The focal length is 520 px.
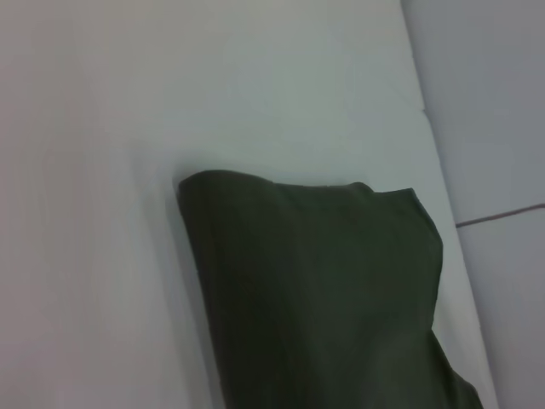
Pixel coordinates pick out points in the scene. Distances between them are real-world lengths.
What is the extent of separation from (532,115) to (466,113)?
0.091m

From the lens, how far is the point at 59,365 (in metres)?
0.187

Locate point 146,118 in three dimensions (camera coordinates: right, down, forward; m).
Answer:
(-0.061, -0.045, 0.264)

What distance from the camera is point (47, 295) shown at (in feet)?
0.627

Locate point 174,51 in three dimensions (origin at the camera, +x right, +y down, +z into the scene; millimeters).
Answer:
(-53, -91, 302)

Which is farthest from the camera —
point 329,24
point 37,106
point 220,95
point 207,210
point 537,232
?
point 537,232

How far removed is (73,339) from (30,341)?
17 millimetres

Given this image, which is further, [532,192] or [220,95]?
[532,192]

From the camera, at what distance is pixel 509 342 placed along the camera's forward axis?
740 millimetres

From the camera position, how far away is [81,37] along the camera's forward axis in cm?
24.3

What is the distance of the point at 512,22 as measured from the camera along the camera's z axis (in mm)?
769

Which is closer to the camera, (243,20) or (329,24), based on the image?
(243,20)

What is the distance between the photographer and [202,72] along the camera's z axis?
31.9 cm

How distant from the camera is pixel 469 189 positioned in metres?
0.784

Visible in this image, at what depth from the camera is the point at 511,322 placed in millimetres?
740

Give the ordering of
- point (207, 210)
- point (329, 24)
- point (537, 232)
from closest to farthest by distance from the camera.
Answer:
point (207, 210) → point (329, 24) → point (537, 232)

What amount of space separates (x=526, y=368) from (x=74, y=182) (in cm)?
71.2

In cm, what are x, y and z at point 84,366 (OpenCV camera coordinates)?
(-6.8, 6.0, 19.6)

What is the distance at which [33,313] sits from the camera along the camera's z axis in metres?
0.185

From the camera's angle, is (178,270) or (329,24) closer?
(178,270)

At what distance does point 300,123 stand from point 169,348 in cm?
23.8

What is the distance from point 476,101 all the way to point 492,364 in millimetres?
386

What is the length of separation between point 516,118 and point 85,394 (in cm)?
73.5
